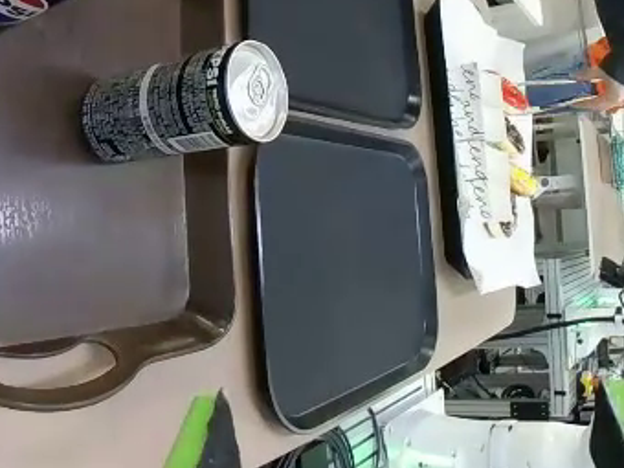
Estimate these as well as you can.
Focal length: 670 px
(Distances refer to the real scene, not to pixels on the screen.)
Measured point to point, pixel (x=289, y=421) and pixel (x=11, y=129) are 32.2 centimeters apart.
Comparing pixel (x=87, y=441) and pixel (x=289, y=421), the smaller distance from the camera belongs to pixel (x=87, y=441).
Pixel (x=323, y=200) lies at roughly 60.6 centimeters from the camera.
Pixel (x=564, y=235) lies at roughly 227.8 centimeters from the camera.
